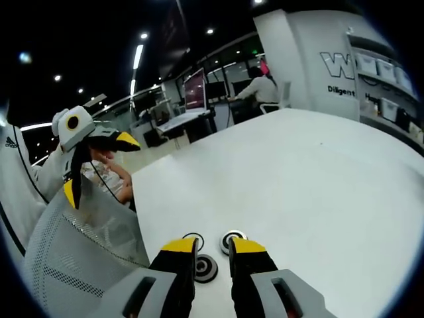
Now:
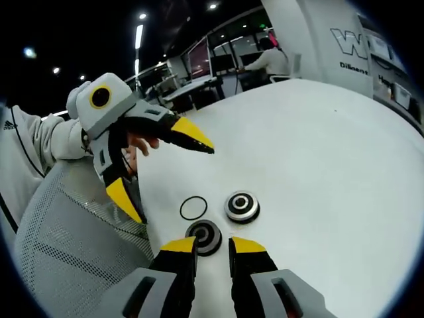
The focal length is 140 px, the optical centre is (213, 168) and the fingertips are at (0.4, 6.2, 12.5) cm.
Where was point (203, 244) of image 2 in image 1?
[202, 274]
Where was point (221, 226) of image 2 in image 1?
[217, 259]
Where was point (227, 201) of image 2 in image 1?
[221, 238]
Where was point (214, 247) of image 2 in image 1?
[212, 276]
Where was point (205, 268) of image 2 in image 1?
[202, 296]
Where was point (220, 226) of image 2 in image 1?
[217, 259]
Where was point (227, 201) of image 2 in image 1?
[221, 239]
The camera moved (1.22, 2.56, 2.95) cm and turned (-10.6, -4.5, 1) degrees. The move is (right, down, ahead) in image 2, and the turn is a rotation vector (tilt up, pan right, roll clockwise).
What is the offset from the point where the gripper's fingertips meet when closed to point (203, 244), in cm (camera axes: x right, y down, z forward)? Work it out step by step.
In image 1: (202, 274)
Lens distortion: noticeable, but triangulation still works here
Corrected for the turn = (202, 274) rotated by (10.6, 4.5, -1) degrees = (215, 238)
Disparity in x = 215 - 203 = 12 px
Pixels from centre = 215 - 213 = 2 px
Depth = (focal length * move right - pixels from centre * move ahead) / disparity = (140 * 1.22 - 2 * 2.95) / 12 = (170.8 - 5.9) / 12 = 164.9 / 12 = 13.7 cm
Right of the camera ~ -1.2 cm
Down from the camera ~ 8.3 cm
Offset = (right, down, depth) - fingertips = (-1.2, 8.3, 13.7) - (0.4, 6.2, 12.5) = (-1.6, 2.1, 1.2) cm
If I closed now, would that point be between the fingertips? no
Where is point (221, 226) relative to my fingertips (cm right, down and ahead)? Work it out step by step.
In image 1: (217, 259)
Lens distortion: too large to triangulate
Estimated depth ~ 16.9 cm
Right of the camera ~ 1.0 cm
Down from the camera ~ 7.4 cm
Offset = (right, down, depth) - fingertips = (1.0, 7.4, 16.9) - (0.4, 6.2, 12.5) = (0.6, 1.2, 4.4) cm
If I closed now, would that point be between the fingertips? no
